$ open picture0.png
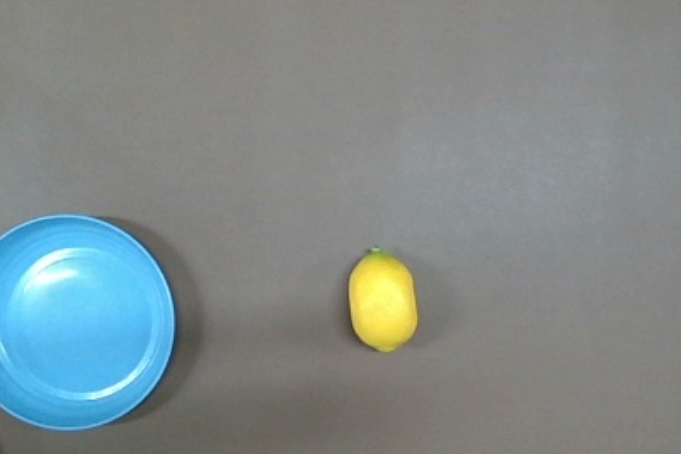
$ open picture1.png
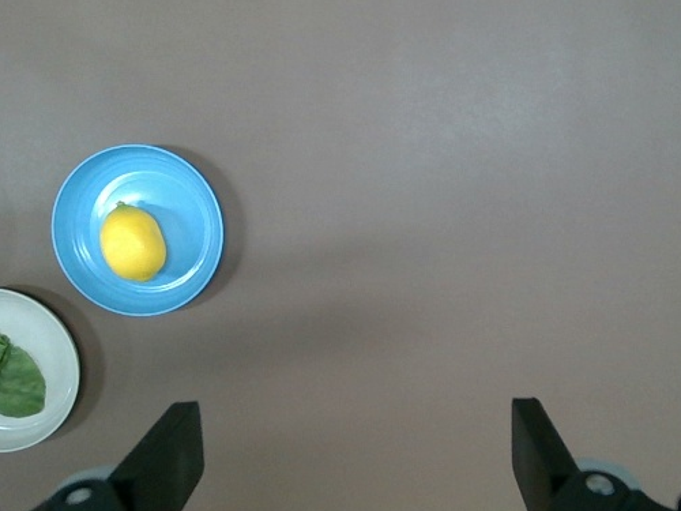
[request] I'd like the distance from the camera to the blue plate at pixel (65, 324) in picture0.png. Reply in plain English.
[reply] The z-distance from the camera to the blue plate at pixel (65, 324) in picture0.png is 61.4 cm.
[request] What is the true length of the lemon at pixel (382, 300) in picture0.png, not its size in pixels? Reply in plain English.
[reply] The longest side of the lemon at pixel (382, 300) in picture0.png is approximately 8.8 cm.
